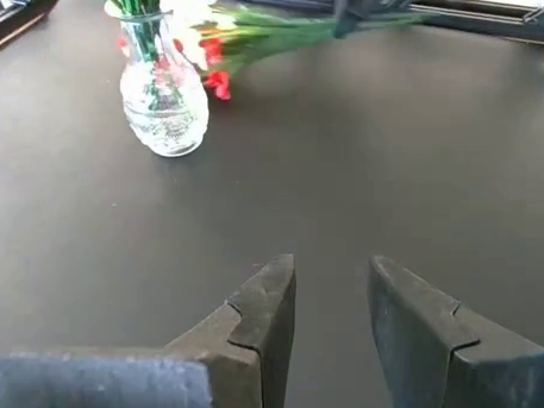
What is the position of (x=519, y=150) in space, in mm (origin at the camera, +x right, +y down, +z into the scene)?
(256, -56, 379)

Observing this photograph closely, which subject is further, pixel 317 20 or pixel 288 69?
pixel 317 20

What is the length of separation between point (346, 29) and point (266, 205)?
0.235 metres

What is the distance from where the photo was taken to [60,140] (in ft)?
1.299

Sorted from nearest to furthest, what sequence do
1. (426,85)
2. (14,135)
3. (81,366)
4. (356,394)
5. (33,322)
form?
(81,366), (356,394), (33,322), (14,135), (426,85)

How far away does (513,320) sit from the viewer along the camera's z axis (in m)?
0.263

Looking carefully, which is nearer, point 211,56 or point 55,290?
point 55,290

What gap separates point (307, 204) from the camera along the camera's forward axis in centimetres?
33.7

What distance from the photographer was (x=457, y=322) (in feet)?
0.213

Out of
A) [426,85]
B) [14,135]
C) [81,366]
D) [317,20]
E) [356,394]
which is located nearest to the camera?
[81,366]

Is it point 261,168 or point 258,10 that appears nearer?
point 261,168

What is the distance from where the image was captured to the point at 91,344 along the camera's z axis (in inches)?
10.32

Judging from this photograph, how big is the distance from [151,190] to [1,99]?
234 millimetres

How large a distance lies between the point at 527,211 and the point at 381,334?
31.5 centimetres

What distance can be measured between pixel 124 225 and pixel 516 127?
41.0cm

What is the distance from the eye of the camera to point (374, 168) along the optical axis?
0.365 m

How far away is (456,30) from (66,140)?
1.751 ft

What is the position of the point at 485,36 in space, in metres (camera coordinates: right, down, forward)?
(0.310, -0.244, 0.537)

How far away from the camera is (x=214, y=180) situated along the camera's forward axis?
14.07 inches

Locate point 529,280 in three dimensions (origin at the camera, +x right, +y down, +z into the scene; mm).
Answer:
(200, 59, 284)

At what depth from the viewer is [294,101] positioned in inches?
17.10

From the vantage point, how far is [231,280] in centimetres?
29.1

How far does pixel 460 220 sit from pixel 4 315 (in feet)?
1.168
